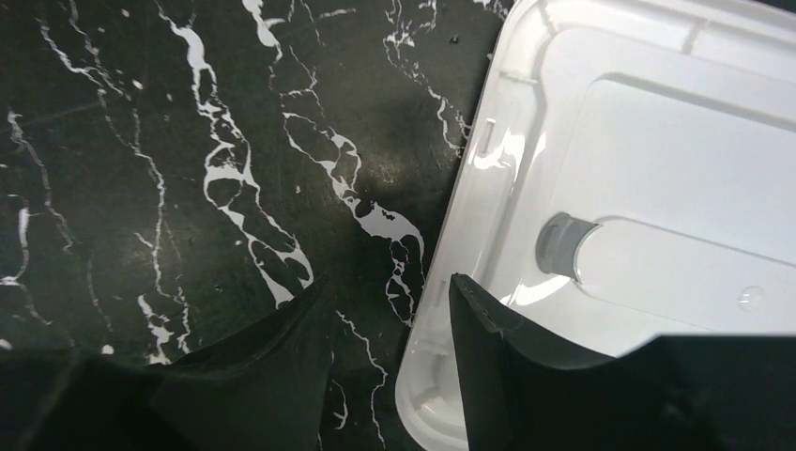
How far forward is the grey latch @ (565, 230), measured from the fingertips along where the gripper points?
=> Around 3.4 cm to go.
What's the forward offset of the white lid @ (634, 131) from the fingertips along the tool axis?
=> 6.1 cm ahead.
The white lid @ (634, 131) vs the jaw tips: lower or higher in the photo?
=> In the photo, the white lid @ (634, 131) appears higher than the jaw tips.
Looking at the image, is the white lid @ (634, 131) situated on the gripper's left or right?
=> My answer: right.
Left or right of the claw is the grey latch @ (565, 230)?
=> I'd say right.
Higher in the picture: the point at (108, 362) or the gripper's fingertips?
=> In the picture, the gripper's fingertips appear higher than the point at (108, 362).
